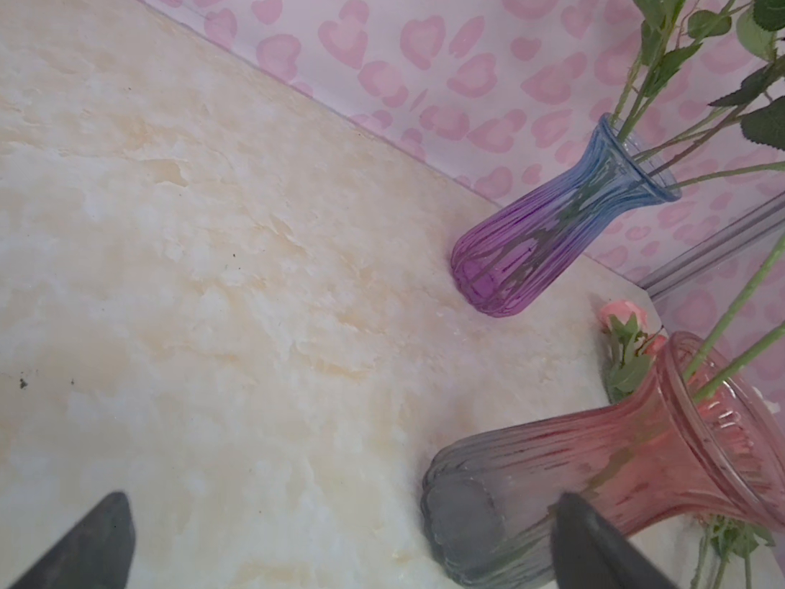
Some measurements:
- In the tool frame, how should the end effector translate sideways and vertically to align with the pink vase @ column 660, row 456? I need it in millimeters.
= right 172, then down 119
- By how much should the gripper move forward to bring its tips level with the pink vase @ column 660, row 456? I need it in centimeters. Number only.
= 12
